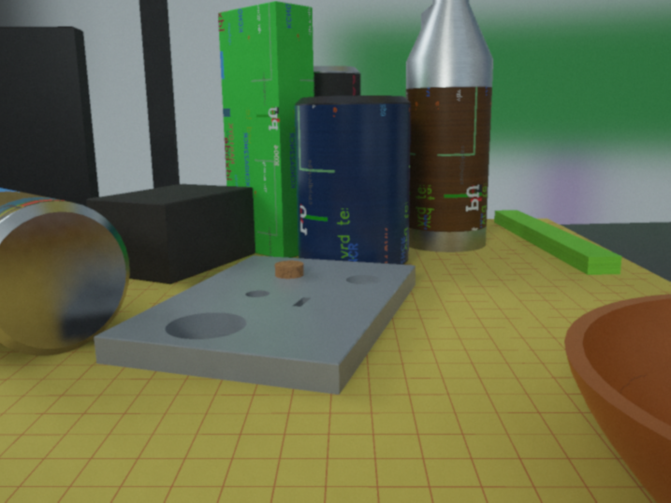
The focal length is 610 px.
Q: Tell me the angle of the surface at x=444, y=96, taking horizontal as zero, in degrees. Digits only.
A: 90
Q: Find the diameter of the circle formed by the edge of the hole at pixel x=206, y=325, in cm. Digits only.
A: 3.4
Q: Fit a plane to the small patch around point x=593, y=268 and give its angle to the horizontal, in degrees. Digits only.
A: 90
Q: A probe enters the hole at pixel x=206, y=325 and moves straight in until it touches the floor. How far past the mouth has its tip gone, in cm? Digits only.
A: 1.0
